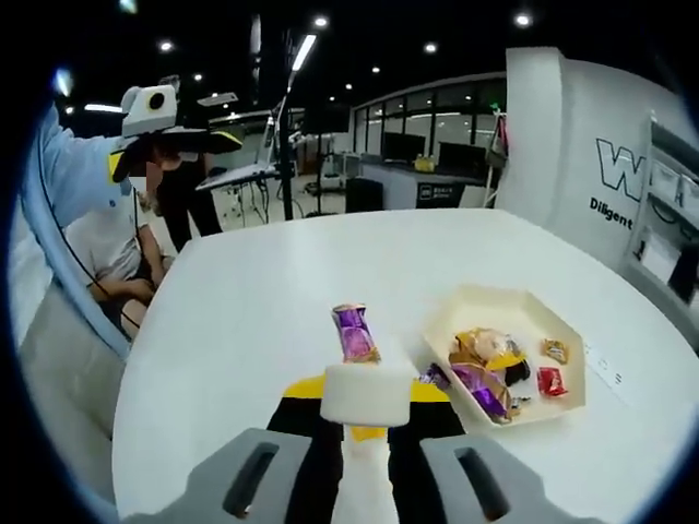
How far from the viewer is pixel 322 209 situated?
3.359 metres

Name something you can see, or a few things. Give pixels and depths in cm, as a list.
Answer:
- container [472, 318]: 27.1 cm
- purple-wrapped snack [354, 332]: 23.5 cm

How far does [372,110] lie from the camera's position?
4934mm

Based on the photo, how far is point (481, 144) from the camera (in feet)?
9.088

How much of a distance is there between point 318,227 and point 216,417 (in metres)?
0.467

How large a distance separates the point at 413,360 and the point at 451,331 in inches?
2.34

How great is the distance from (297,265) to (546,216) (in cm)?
237.2

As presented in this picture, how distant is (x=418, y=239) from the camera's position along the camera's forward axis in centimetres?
49.9

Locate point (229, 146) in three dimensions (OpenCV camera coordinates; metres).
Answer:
(-0.163, -0.154, 0.219)

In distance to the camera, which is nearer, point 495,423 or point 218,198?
point 495,423

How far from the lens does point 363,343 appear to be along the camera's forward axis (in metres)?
0.222

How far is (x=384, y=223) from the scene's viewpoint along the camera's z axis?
58.7cm

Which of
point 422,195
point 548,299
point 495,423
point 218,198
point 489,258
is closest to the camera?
point 495,423

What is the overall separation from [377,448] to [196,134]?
1.272 feet

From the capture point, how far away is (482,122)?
2.609 metres

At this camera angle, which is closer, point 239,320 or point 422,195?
point 239,320

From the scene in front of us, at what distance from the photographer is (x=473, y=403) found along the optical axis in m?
0.147

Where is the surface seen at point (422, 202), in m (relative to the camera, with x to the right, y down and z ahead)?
(0.577, -0.669, 2.099)
